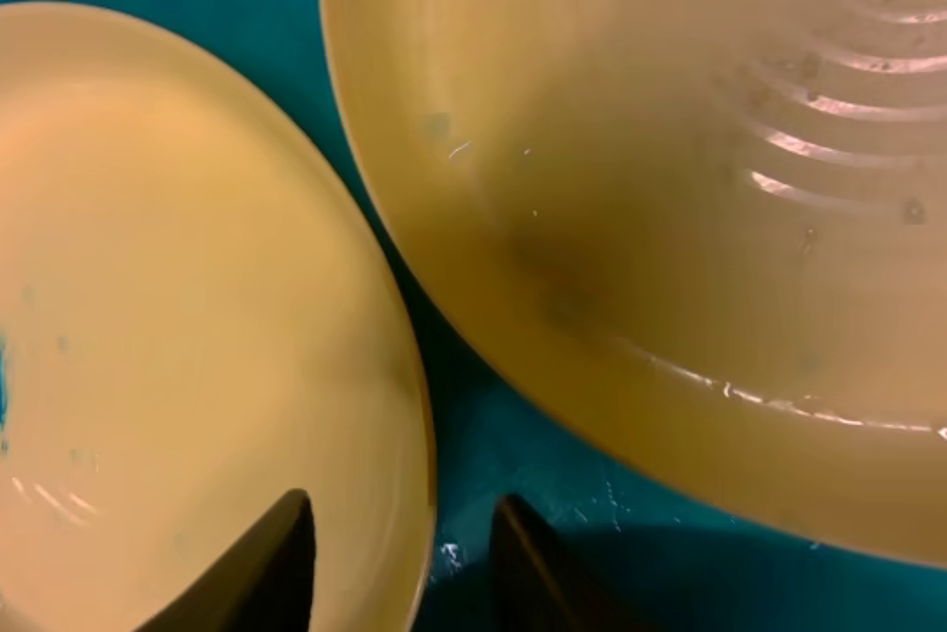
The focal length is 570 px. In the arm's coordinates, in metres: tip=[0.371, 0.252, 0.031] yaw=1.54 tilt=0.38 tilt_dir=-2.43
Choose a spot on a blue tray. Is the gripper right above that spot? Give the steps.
Blue tray: pixel (707, 571)
Where the gripper would land: (434, 457)
Gap right in the image ≈ 0.056 m
Gap up in the image ≈ -0.020 m
Image right, in the arm's axes = (cos(yaw), sin(yaw)) = (cos(1.54), sin(1.54)) = (0.031, 1.000)
Image up, in the arm's axes = (-sin(yaw), cos(yaw)) = (-1.000, 0.031)
Move = gap right * image right + gap up * image up = 0.056 * (0.031, 1.000) + (-0.020) * (-1.000, 0.031) = (0.022, 0.055) m
Goal = tip + move = (0.371, 0.252) + (0.022, 0.055) = (0.393, 0.307) m
Distance to move = sqrt(0.022^2 + 0.055^2) = 0.059 m
Lined up (within 0.02 m)? 0.059 >= 0.02, so no
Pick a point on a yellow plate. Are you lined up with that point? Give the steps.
Yellow plate: pixel (130, 362)
Where the gripper would land: (434, 457)
Gap right in the image ≈ -0.084 m
Gap up in the image ≈ 0.012 m
Image right, in the arm's axes = (cos(yaw), sin(yaw)) = (cos(1.54), sin(1.54)) = (0.031, 1.000)
Image up, in the arm's axes = (-sin(yaw), cos(yaw)) = (-1.000, 0.031)
Move = gap right * image right + gap up * image up = -0.084 * (0.031, 1.000) + 0.012 * (-1.000, 0.031) = (-0.015, -0.084) m
Goal = tip + move = (0.371, 0.252) + (-0.015, -0.084) = (0.356, 0.168) m
Distance to move = sqrt((-0.015)^2 + (-0.084)^2) = 0.085 m
Lined up (within 0.02 m)? 0.085 >= 0.02, so no
